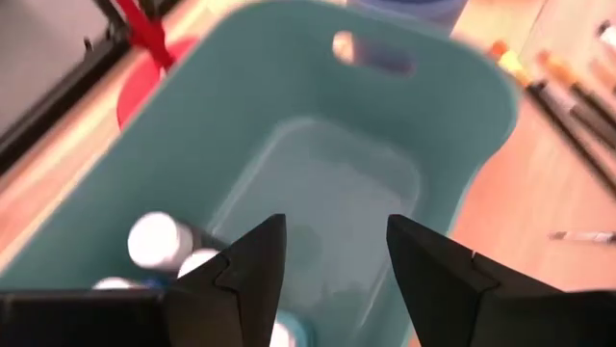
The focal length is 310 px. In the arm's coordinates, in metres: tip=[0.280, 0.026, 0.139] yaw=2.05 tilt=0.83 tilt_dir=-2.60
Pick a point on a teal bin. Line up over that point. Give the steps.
Teal bin: pixel (462, 87)
Going straight down, the gripper lands at: (338, 287)
Offset right in the picture ≈ 0.078 m
Offset up in the picture ≈ 0.099 m
Picture right, in the arm's axes = (cos(yaw), sin(yaw)) = (cos(2.05), sin(2.05)) = (-0.461, 0.887)
Picture up, in the arm's axes = (-sin(yaw), cos(yaw)) = (-0.887, -0.461)
Move = offset right · picture right + offset up · picture up = 0.078 · (-0.461, 0.887) + 0.099 · (-0.887, -0.461) = (-0.124, 0.024) m
Target = tip + move = (0.280, 0.026) + (-0.124, 0.024) = (0.156, 0.050) m
Length of the move = √((-0.124)² + 0.024²) = 0.126 m
Already lined up (within 0.02 m)? 0.126 ≥ 0.02, so no
